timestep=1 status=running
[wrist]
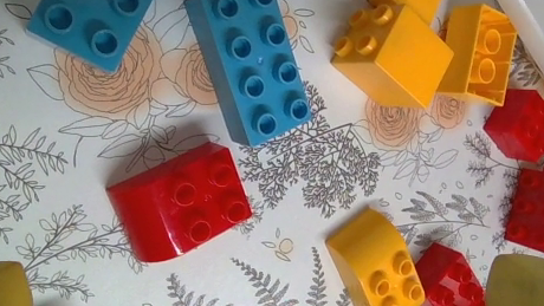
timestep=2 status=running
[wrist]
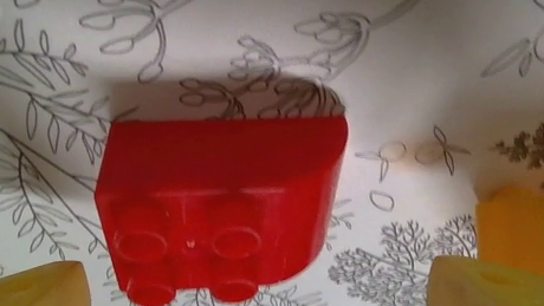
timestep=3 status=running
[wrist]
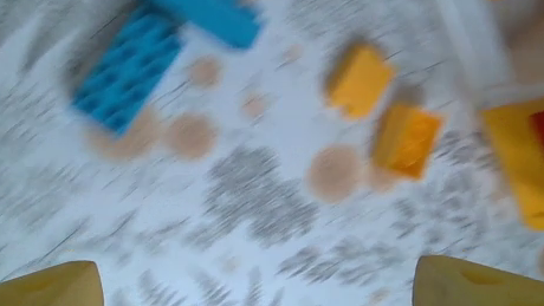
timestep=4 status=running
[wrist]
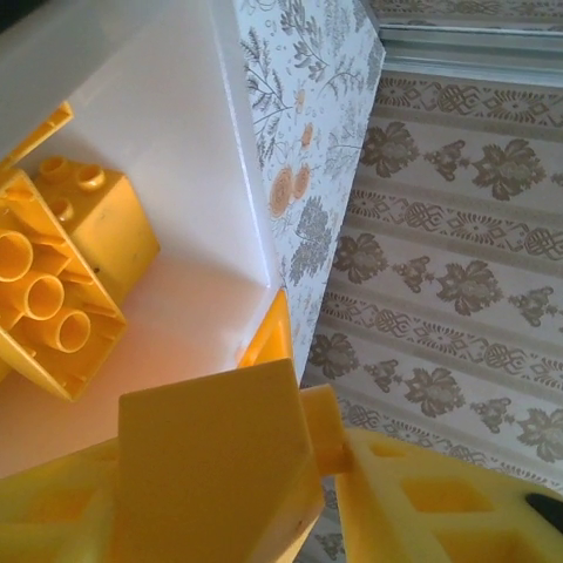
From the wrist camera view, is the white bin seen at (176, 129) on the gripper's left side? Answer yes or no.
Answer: yes
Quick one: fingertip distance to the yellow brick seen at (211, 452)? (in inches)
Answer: 1.0 inches
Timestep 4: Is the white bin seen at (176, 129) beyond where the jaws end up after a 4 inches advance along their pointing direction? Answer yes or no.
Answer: no
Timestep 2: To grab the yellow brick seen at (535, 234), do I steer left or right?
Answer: right
